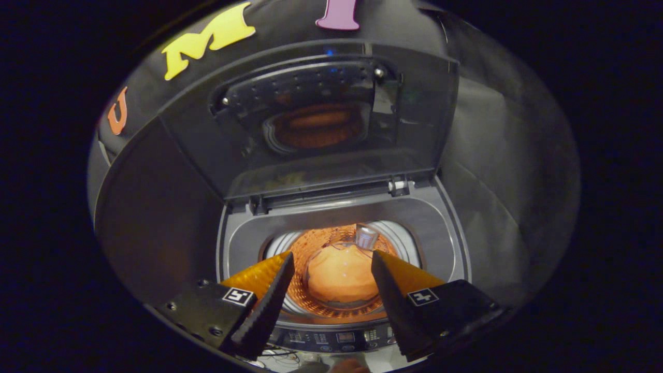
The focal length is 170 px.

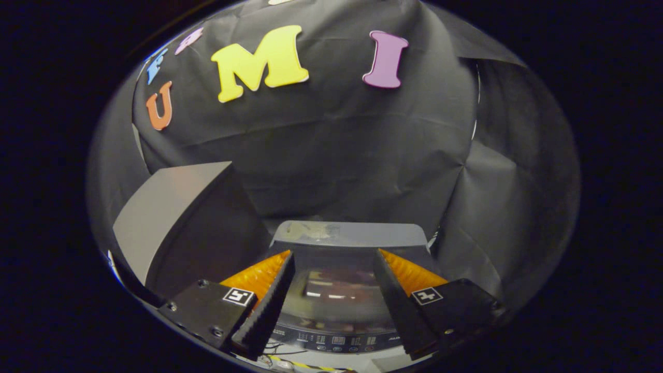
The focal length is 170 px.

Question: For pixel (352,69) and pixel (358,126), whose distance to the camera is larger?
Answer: Pixel (358,126)

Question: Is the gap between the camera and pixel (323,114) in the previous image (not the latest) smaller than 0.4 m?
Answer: Yes

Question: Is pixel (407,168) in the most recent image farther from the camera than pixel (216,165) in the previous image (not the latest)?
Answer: Yes

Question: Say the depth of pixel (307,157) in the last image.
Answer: 0.479 m

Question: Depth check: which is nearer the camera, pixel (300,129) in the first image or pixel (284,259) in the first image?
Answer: Pixel (284,259) in the first image

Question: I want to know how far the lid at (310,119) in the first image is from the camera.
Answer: 0.169 m

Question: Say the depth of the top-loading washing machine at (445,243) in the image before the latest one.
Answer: 0.175 m

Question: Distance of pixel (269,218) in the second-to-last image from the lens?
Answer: 0.253 m

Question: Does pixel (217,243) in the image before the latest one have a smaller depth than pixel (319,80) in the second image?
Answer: Yes

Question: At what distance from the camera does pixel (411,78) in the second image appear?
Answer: 0.305 m

